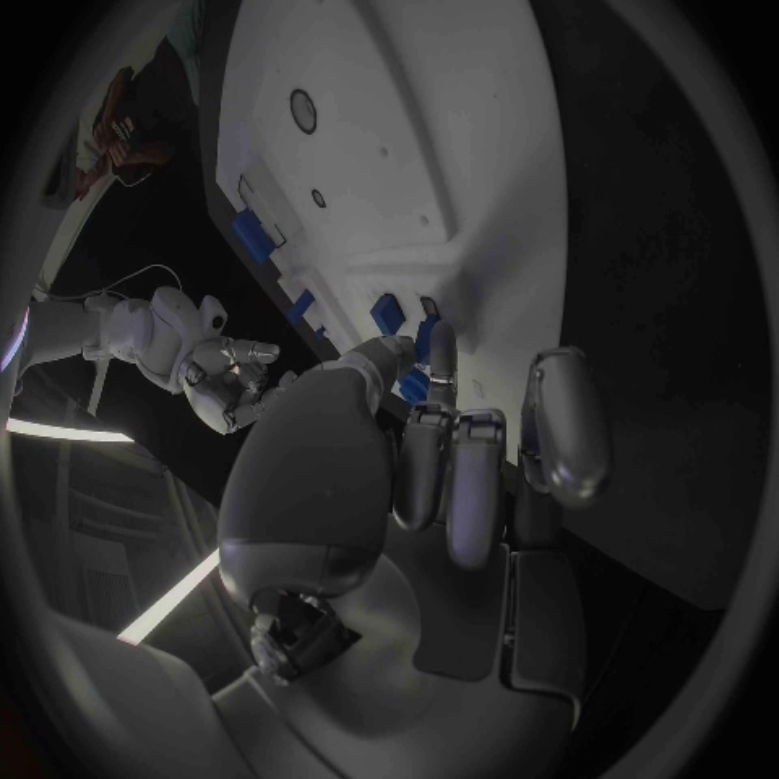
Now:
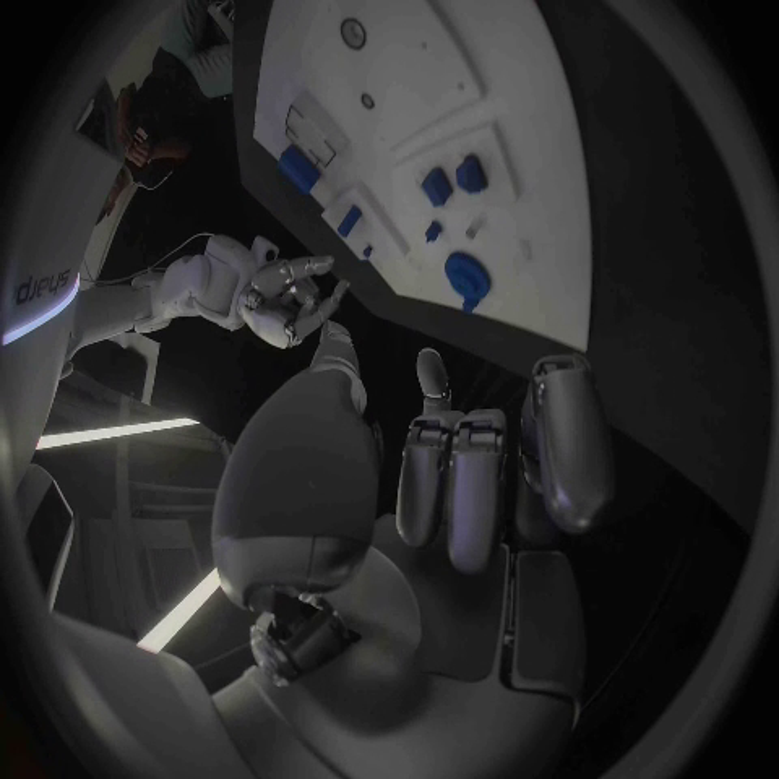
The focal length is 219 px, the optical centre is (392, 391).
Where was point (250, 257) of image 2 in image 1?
[196, 321]
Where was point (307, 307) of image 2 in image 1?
[250, 393]
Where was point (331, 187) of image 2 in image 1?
[288, 260]
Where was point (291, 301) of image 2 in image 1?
[234, 381]
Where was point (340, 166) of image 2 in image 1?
[294, 245]
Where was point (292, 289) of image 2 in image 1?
[236, 370]
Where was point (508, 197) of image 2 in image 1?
[465, 348]
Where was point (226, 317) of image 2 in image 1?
[166, 381]
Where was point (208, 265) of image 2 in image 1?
[151, 323]
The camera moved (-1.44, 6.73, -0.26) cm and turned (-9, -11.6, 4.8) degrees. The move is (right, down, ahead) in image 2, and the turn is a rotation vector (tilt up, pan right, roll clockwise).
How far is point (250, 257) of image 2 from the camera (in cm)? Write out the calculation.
Match in image 1: (196, 321)
Lens distortion: too large to triangulate
Estimated depth ≈ 26.7 cm
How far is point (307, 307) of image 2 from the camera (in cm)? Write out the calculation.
Match in image 1: (250, 393)
Lens distortion: too large to triangulate
Estimated depth ≈ 28.4 cm
